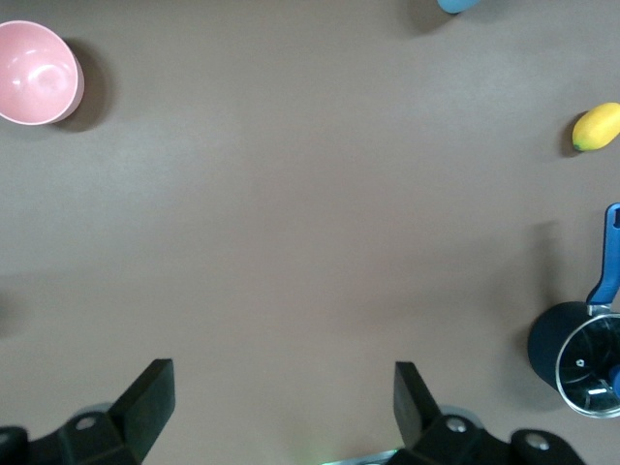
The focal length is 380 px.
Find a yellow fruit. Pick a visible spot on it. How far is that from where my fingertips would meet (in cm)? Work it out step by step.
Where the fingertips would meet: pixel (287, 370), depth ≈ 16.4 cm
Yellow fruit: pixel (595, 125), depth ≈ 56.8 cm
Forward = object depth - fingertip depth = 56.8 - 16.4 = 40.4 cm
Right of the fingertips ≈ 44.4 cm
Down from the fingertips ≈ -22.6 cm
Straight-line distance = √(forward² + right² + down²) = √(40.4² + 44.4² + (-22.6)²) = 64.1 cm
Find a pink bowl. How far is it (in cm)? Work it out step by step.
Pixel: (38, 73)
Edges: (42, 25), (42, 124)
Apparent size = 124 - 25 = 99 px
Physical size ≈ 13.5 cm
Distance from the camera = focal length × physical size / apparent size = 380 × 13.5 / 99 = 51.8 cm
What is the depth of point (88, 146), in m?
0.579
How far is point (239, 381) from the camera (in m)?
0.644
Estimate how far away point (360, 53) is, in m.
0.581
